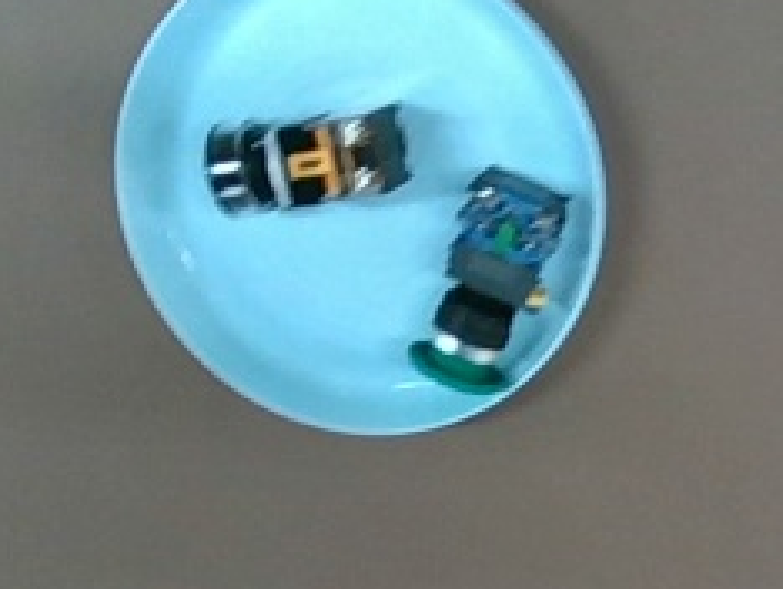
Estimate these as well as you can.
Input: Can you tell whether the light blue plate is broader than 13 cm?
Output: Yes.
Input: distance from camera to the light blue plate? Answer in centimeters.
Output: It's roughly 51.0 cm from the lens.
